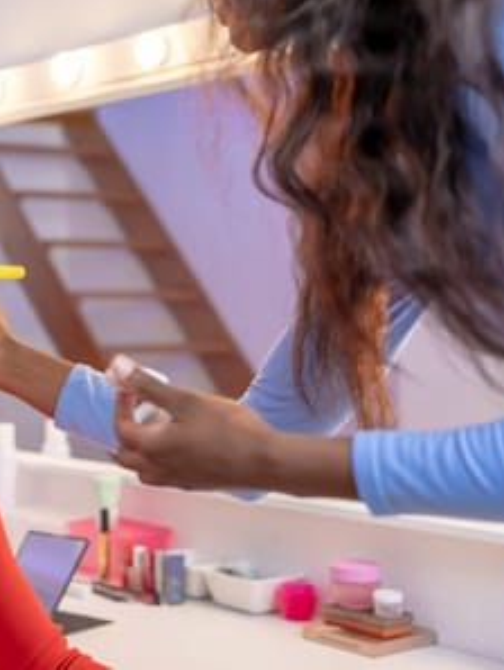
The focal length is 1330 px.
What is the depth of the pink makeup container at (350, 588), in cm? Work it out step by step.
Edges: (327, 584), (380, 584)
Actual size ≈ 6.7 cm
Size in the image = 380 − 327 = 53 px
Distance = focal length × actual size ÷ size in the image = 1330 × 6.7 ÷ 53 = 168.1 cm
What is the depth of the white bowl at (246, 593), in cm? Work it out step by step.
Edges: (212, 569), (296, 578)
Actual size ≈ 11.4 cm
Size in the image = √((296 − 212)² + (578 − 569)²) = 84 px
Distance = focal length × actual size ÷ size in the image = 1330 × 11.4 ÷ 84 = 180.5 cm
